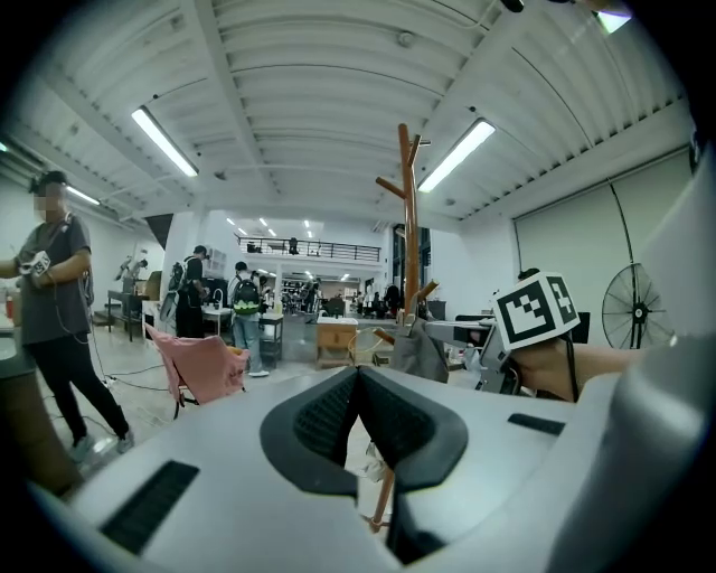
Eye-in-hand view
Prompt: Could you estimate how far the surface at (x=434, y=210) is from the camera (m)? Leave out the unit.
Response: 3.96

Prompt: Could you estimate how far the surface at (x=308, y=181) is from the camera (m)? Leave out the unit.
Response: 3.06

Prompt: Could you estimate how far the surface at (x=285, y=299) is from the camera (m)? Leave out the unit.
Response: 4.20

